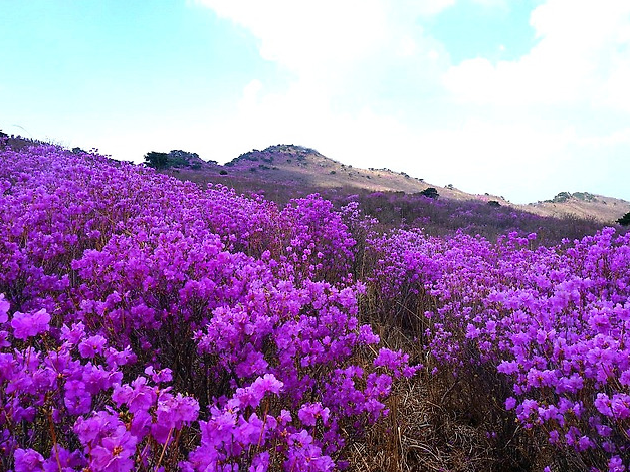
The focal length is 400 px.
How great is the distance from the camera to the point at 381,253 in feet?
24.3

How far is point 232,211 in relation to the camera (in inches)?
243

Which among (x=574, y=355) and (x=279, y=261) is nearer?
(x=574, y=355)

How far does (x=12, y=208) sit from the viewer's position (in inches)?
177

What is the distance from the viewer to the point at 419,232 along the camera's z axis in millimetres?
9926

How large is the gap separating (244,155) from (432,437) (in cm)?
5563

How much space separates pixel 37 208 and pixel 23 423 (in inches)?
140

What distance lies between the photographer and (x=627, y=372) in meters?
1.92

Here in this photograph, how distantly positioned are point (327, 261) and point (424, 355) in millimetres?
2321

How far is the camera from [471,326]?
3.35 m

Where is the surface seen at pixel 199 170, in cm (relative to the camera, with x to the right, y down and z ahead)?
(-814, -467, 2837)

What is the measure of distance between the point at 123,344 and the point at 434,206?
654 inches

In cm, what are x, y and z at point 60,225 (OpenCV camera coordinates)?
(-283, -12, 454)

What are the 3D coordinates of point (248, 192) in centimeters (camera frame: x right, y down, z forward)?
(-235, -157, 1427)

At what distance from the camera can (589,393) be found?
244 centimetres

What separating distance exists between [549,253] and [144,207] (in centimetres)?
654

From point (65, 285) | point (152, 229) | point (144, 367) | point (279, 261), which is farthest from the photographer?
point (279, 261)

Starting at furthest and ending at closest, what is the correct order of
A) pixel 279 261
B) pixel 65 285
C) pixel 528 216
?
pixel 528 216
pixel 279 261
pixel 65 285

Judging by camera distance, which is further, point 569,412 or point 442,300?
point 442,300

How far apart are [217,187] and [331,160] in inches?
2241

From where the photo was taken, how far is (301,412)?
1923 millimetres

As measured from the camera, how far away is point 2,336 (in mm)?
1574

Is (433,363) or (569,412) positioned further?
(433,363)
